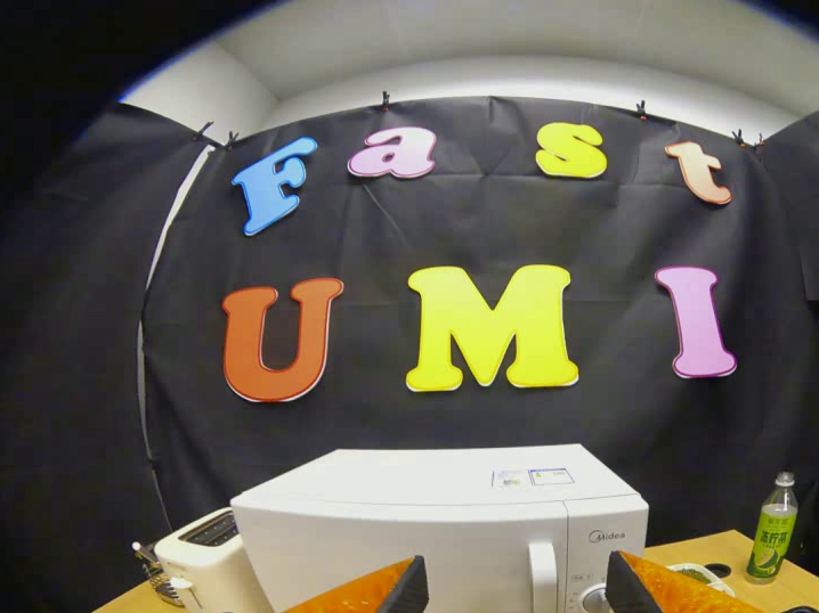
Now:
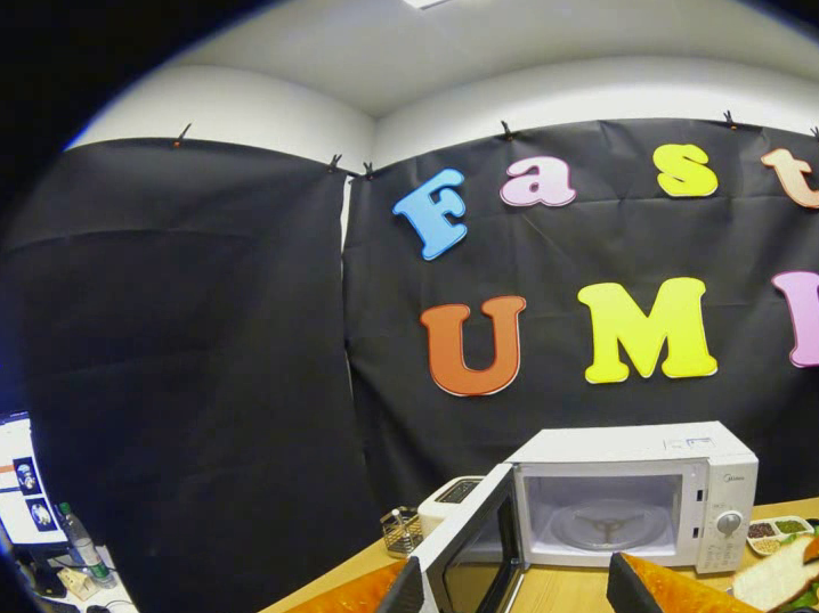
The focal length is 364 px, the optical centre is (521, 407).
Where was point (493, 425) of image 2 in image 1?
[290, 440]
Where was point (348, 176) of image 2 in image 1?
[209, 145]
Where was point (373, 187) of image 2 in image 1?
[227, 157]
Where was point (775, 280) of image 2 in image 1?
[658, 275]
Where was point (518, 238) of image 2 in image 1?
[352, 212]
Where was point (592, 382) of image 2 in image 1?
[415, 389]
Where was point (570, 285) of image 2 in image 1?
[401, 268]
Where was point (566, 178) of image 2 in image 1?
[428, 149]
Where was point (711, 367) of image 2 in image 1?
[570, 375]
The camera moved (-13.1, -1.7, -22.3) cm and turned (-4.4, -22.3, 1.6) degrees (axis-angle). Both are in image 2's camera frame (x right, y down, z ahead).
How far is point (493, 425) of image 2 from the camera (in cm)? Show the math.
Same point in image 1: (290, 440)
Lens distortion: too large to triangulate
Depth by eye ≈ 104.3 cm
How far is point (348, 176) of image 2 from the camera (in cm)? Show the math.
Same point in image 1: (209, 145)
Lens distortion: too large to triangulate
Depth by eye ≈ 102.9 cm
